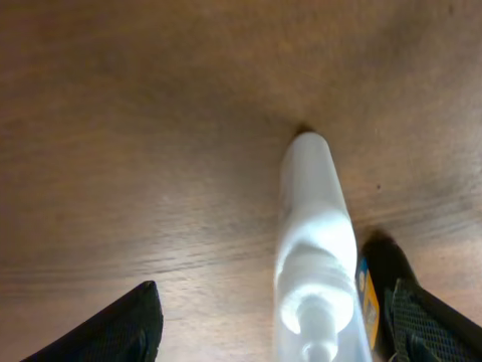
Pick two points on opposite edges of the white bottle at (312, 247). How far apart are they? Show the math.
True span ~ 3.0 cm
Edge pixels: (278, 248), (355, 246)
Span in the image = sqrt((355 - 278)**2 + (248 - 246)**2) = 77 px
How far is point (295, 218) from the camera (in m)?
0.123
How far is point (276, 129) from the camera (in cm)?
20.5
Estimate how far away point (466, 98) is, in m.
0.190
